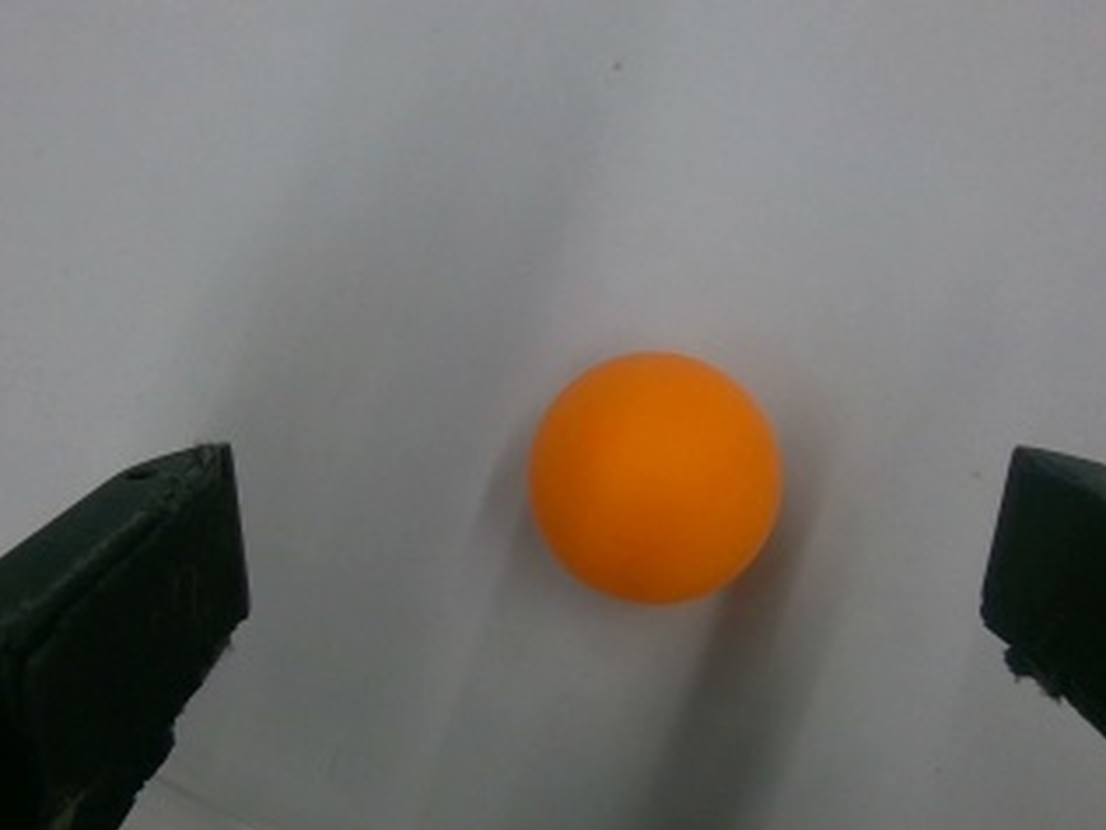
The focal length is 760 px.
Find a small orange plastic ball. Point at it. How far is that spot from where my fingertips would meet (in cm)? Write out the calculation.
Where the fingertips would meet: at (614, 463), depth ~ 11.2 cm
Small orange plastic ball: at (656, 478), depth ~ 10.6 cm
Ahead = object depth - fingertip depth = 10.6 - 11.2 = -0.6 cm
Right of the fingertips ~ 0.5 cm
Down from the fingertips ~ 0.2 cm
Distance = sqrt(ahead**2 + right**2 + down**2) = sqrt((-0.6)**2 + 0.5**2 + 0.2**2) = 0.8 cm
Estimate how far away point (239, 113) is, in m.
0.168
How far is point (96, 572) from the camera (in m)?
0.063
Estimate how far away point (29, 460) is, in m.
0.167
